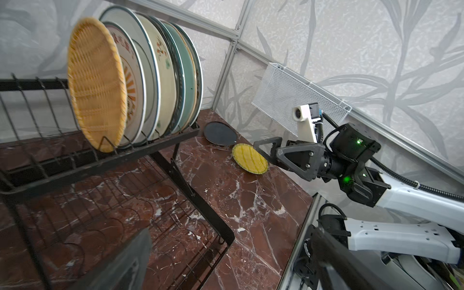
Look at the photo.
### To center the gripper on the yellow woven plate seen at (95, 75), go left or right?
left

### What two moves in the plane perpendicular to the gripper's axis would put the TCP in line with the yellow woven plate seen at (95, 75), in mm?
211 mm left, 64 mm up

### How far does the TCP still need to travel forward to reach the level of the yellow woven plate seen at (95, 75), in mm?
210 mm

